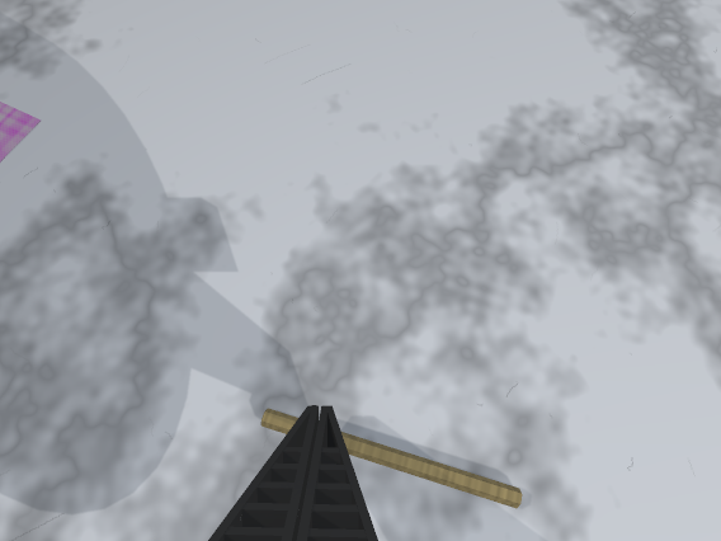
Which is nearer to us in this shot, the surface at (644, 436) or the surface at (193, 55)?
The surface at (644, 436).
What is the true 3D distance from the surface at (193, 55) to the surface at (545, 315)?
~0.151 metres.
When you look at this picture and think about how far things are from the camera, which would you say is nearer, the surface at (196, 428) or the surface at (430, 108)?
The surface at (196, 428).
Please report the distance between the lens and the surface at (650, 379).
~0.128 metres.
I want to know how far the surface at (472, 277) is from the camera.
~0.139 metres.
Report the depth value at the surface at (545, 315).
~0.135 metres.
